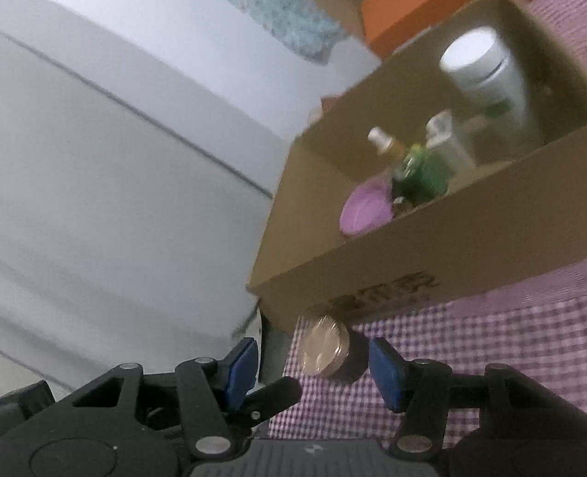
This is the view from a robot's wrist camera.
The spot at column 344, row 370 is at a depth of 28 centimetres.
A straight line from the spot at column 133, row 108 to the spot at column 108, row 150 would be 18 centimetres long.
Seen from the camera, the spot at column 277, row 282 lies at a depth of 28 centimetres.
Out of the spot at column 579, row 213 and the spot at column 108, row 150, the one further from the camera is the spot at column 108, row 150.
